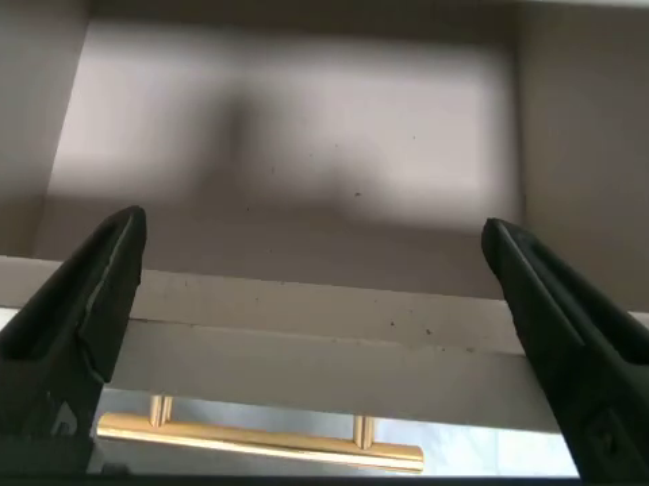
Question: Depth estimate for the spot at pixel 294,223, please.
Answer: about 337 millimeters

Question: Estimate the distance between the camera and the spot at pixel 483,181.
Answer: about 357 millimeters

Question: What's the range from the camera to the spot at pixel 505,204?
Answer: about 356 millimeters

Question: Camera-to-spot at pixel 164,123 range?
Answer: about 358 millimeters

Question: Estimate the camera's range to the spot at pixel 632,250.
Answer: about 247 millimeters

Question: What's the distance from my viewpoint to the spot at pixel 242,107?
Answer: about 362 millimeters

